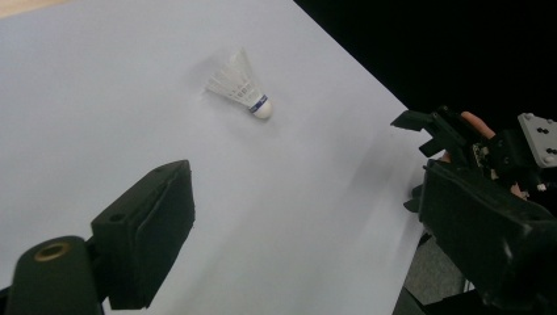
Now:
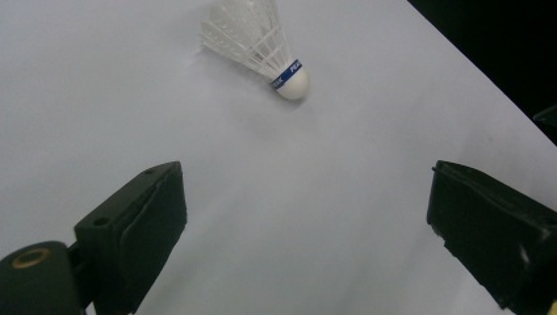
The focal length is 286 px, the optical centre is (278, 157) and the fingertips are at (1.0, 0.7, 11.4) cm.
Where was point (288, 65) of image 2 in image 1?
[259, 99]
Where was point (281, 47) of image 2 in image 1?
[255, 89]
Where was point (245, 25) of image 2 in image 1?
[233, 79]
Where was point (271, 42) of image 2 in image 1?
[249, 87]
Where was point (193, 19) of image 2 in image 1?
[198, 70]
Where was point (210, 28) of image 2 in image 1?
[214, 81]
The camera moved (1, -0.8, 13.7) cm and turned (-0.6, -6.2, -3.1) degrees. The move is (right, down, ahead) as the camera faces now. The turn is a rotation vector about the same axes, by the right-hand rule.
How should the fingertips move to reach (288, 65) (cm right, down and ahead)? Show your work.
Same point in image 1: (259, 99)
Lens distortion: small
Corrected for the turn = (259, 99) rotated by (0.6, 6.2, 3.1) degrees = (293, 96)
Shift in y = 96 - 65 = 31 px
Pixels from centre = 96 - 157 = -61 px
Depth = (focal length · move down - pixels from centre · move ahead) / shift = (286 · (-0.8) - (-61) · 13.7) / 31 = (-228.8 - (-835.7)) / 31 = 606.9 / 31 = 19.6 cm
Right of the camera = (x - centre x) · depth / focal length = (288 - 278) · 19.6 / 286 = 0.7 cm
Down from the camera = (y - centre y) · depth / focal length = (65 - 157) · 19.6 / 286 = -6.3 cm
From the fingertips = (right, down, depth) - fingertips = (0.7, -6.3, 19.6) - (1.0, 0.7, 11.4) = (-0.3, -7.0, 8.2) cm
Is that point where the fingertips would close? no
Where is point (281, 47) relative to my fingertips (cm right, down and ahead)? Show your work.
Same point in image 1: (255, 89)
Lens distortion: small
Corrected for the turn = (255, 89) rotated by (0.6, 6.2, 3.1) degrees = (290, 86)
Shift in y = 86 - 47 = 39 px
Pixels from centre = 86 - 157 = -71 px
Depth = (focal length · move down - pixels from centre · move ahead) / shift = (286 · (-0.8) - (-71) · 13.7) / 39 = (-228.8 - (-972.7)) / 39 = 743.9 / 39 = 19.1 cm
Right of the camera = (x - centre x) · depth / focal length = (281 - 278) · 19.1 / 286 = 0.2 cm
Down from the camera = (y - centre y) · depth / focal length = (47 - 157) · 19.1 / 286 = -7.3 cm
From the fingertips = (right, down, depth) - fingertips = (0.2, -7.3, 19.1) - (1.0, 0.7, 11.4) = (-0.8, -8.0, 7.7) cm
Is that point where the fingertips would close? no
